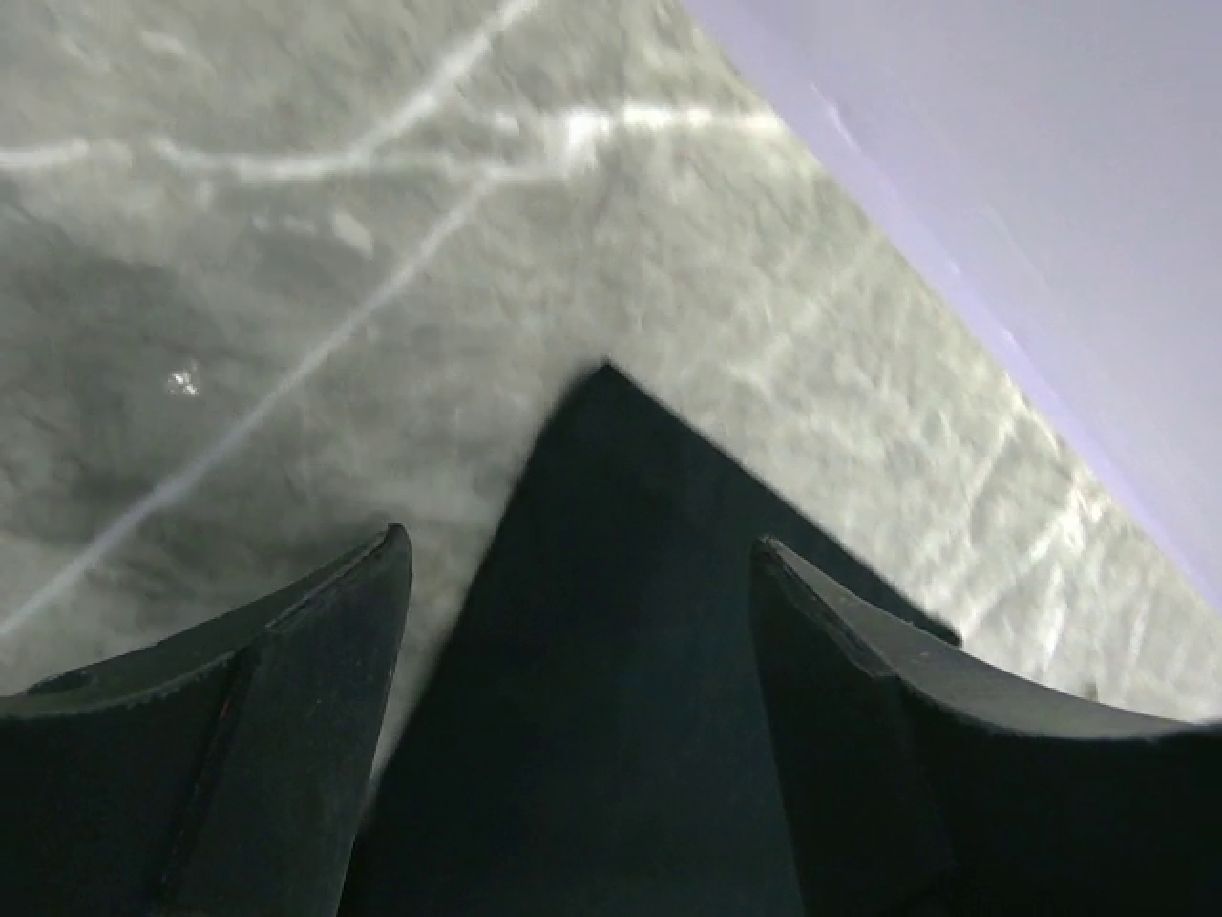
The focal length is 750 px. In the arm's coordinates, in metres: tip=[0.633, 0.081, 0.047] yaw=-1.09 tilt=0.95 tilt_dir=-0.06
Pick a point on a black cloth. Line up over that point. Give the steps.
Black cloth: pixel (583, 772)
Going straight down, the gripper lands at: (518, 531)
Offset right in the image ≈ 0.020 m
Offset up in the image ≈ -0.066 m
Image right, in the arm's axes = (cos(yaw), sin(yaw)) = (cos(-1.09), sin(-1.09)) = (0.462, -0.887)
Image up, in the arm's axes = (-sin(yaw), cos(yaw)) = (0.887, 0.462)
Move = offset right × image right + offset up × image up = 0.020 × (0.462, -0.887) + (-0.066) × (0.887, 0.462) = (-0.049, -0.048) m
Target = tip + move = (0.633, 0.081) + (-0.049, -0.048) = (0.584, 0.033) m
Length of the move = √((-0.049)² + (-0.048)²) = 0.069 m
Lined up before moving (within 0.02 m)? 0.069 ≥ 0.02, so no
